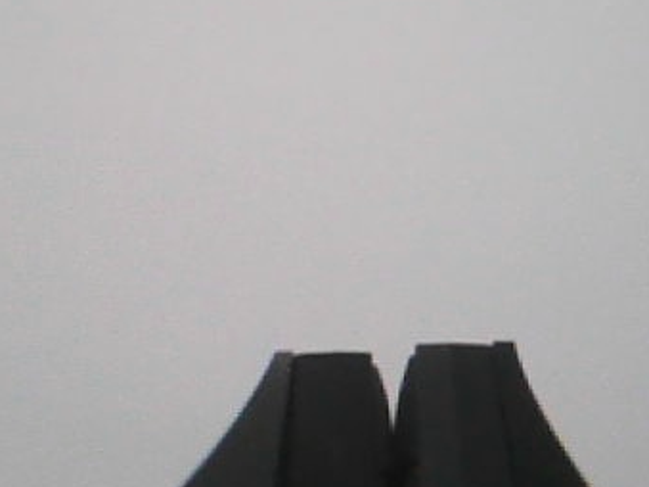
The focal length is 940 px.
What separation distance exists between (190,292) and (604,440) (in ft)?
1.13

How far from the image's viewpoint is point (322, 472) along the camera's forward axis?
0.299 feet

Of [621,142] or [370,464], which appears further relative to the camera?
[621,142]

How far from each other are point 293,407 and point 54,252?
682 mm

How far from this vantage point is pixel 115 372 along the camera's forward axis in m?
0.76

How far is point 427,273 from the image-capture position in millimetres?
745

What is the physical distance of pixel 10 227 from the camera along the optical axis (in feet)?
2.40

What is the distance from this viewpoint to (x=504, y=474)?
0.09 meters

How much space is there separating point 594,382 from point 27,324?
1.453 ft

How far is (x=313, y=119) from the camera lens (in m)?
0.74

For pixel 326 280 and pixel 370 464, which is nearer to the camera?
pixel 370 464

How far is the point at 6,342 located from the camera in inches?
29.81

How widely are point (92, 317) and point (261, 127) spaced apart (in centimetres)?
19.6

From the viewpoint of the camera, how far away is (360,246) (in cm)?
74.5

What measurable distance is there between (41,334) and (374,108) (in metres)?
0.31

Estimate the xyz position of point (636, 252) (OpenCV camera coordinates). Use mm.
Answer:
(245, 7, 731)

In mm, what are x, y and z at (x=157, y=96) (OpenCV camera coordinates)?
(-129, -114, 737)

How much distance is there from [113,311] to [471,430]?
685mm

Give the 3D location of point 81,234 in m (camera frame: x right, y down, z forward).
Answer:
(-0.187, -0.008, 0.749)

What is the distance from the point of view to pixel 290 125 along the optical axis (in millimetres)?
738
